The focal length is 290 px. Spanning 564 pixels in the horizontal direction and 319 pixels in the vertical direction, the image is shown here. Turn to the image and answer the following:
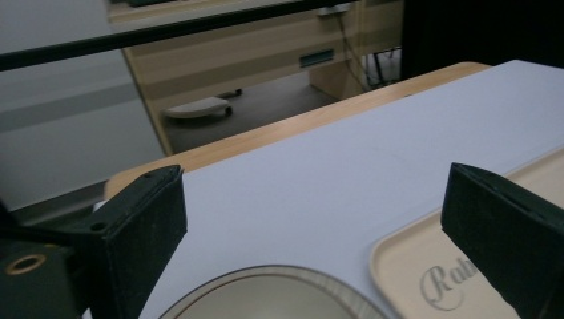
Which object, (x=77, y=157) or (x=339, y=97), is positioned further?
(x=339, y=97)

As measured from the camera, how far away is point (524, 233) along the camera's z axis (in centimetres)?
6.7

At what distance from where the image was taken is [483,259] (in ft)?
0.262

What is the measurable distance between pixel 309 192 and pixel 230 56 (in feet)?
3.788

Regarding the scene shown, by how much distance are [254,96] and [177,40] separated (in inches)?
35.67

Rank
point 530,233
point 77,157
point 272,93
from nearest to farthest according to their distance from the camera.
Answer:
point 530,233 → point 77,157 → point 272,93

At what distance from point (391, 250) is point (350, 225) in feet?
0.153

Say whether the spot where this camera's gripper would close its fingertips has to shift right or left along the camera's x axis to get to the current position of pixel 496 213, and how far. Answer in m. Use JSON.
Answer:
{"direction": "right", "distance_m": 0.046}

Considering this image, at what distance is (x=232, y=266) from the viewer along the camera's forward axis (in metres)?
0.259

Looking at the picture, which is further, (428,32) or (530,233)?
(428,32)

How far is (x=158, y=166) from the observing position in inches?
17.40

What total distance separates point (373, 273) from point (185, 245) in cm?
17.8

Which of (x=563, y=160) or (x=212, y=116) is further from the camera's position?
(x=212, y=116)

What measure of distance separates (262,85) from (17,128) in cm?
148.4

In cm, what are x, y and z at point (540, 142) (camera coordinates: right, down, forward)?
(32.2, -2.1, 35.7)

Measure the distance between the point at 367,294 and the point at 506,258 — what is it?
17.3 centimetres

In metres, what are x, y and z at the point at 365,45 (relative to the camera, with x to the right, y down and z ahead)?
(0.458, -0.630, 1.590)

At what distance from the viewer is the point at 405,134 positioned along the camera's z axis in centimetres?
40.7

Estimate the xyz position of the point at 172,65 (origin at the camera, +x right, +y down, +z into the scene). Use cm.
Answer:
(-47.4, -40.5, 123.8)

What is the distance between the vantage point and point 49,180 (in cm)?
121.2

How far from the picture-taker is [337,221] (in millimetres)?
291

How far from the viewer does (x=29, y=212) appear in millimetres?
1226

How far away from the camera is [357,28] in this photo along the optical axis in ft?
4.972

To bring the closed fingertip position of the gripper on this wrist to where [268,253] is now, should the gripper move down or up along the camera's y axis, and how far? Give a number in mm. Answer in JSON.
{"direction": "down", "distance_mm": 79}

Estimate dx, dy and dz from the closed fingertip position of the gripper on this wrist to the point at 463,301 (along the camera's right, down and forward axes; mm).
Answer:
(124, 97, 97)

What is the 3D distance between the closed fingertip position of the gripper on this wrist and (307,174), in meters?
0.246

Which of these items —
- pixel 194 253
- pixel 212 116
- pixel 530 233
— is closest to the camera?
pixel 530 233
